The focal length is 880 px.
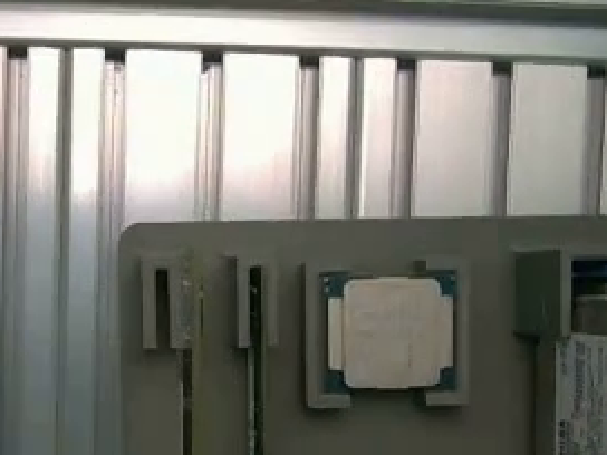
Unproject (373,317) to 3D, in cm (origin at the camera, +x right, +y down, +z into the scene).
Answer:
(2.6, 3.5, 34.7)

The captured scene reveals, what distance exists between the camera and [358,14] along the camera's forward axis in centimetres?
38.0

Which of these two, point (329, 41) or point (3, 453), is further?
point (329, 41)

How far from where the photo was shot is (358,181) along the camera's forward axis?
0.373 meters

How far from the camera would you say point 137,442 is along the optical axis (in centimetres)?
33.8

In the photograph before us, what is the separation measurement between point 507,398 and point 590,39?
0.151 metres

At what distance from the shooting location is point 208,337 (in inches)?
13.66

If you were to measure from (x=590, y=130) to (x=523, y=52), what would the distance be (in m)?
0.043

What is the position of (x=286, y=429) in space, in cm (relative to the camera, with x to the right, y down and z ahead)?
(-0.7, 8.1, 35.0)

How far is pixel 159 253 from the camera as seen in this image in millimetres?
332

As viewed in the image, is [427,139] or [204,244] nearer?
[204,244]

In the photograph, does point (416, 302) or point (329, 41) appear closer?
point (416, 302)

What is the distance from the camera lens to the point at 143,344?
32.1 cm

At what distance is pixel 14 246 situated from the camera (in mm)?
347

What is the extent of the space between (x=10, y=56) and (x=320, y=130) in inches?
5.12

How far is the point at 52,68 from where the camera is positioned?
1.158ft

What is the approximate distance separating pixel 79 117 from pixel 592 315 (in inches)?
8.12

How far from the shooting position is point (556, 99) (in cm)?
39.2

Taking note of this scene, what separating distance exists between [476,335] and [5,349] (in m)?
0.190

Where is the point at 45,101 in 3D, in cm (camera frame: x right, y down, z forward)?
(-10.4, -5.1, 35.1)

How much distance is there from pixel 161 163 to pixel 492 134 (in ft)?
0.445
